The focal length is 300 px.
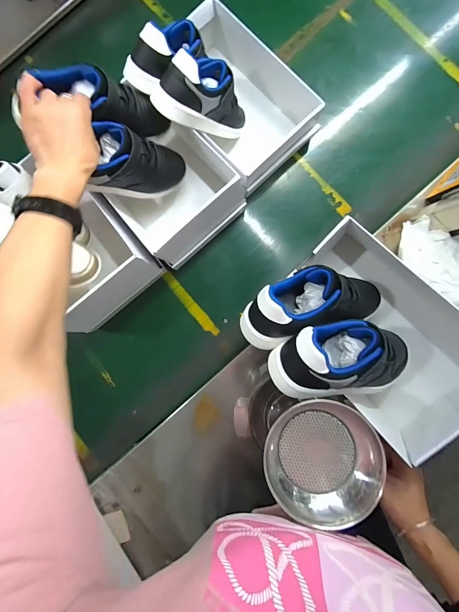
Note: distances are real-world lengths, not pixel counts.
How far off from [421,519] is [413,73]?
31.78 inches

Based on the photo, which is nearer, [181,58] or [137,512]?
[181,58]

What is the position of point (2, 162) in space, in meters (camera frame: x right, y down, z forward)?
(-0.314, -0.200, 0.374)

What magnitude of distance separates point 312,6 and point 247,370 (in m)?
0.81

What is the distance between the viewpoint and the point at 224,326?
1.950 ft

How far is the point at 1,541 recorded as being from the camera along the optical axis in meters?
0.18

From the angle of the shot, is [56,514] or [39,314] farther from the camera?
[39,314]

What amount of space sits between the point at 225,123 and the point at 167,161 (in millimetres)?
125

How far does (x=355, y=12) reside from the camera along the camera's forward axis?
55.9 centimetres

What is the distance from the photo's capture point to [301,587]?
275mm

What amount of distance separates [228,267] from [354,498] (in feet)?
1.27

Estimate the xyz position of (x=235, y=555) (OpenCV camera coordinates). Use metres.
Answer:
(0.003, 0.194, 0.266)

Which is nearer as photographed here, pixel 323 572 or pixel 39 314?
pixel 39 314

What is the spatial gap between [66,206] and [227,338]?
376 mm

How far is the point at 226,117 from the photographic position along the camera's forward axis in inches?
18.49

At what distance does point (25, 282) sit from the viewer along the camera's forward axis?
0.26 meters

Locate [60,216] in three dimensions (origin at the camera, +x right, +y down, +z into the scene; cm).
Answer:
(-17.6, -9.5, 29.1)

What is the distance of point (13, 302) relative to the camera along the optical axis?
248 millimetres

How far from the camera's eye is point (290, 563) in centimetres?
28.6

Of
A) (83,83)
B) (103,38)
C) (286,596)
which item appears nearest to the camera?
(286,596)

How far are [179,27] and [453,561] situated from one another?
2.720 feet

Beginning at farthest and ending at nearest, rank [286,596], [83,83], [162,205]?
[162,205] → [83,83] → [286,596]

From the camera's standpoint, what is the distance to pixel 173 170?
47.9cm
